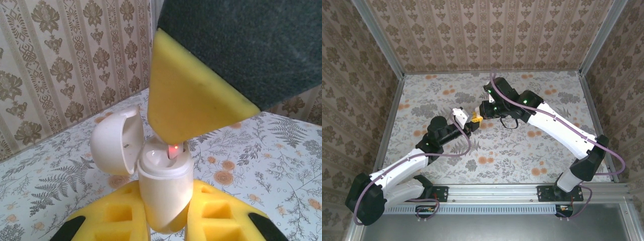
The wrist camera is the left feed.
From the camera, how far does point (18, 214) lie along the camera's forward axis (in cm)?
35.0

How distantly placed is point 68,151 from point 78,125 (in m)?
0.126

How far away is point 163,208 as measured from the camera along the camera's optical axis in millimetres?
65

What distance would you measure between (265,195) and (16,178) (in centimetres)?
51.6

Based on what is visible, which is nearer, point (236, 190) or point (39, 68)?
point (236, 190)

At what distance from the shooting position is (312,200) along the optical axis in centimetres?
36.0

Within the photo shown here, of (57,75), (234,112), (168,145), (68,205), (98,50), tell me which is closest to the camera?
(234,112)

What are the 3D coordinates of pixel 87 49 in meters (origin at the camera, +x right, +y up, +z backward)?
(-0.233, 0.223, -0.602)

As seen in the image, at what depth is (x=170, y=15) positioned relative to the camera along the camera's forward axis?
0.049 meters

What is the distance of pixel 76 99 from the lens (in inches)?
24.45

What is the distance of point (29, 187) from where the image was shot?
400mm

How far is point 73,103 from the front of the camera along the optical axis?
61.8 centimetres

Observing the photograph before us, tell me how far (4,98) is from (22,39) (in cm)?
14.9

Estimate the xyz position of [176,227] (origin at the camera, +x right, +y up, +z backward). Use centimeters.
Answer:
(0.5, -3.9, -7.1)

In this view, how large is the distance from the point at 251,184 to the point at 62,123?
21.61 inches

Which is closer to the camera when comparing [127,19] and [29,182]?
[29,182]

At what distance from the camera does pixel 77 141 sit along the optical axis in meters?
0.528

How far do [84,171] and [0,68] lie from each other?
1.011ft

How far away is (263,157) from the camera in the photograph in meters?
0.460

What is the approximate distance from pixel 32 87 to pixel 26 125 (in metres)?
0.104

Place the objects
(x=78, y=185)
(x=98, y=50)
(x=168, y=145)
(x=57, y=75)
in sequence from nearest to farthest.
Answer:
(x=168, y=145)
(x=78, y=185)
(x=57, y=75)
(x=98, y=50)

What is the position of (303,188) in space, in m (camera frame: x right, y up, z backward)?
(0.276, -0.134, -0.381)

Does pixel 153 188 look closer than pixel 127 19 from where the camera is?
Yes
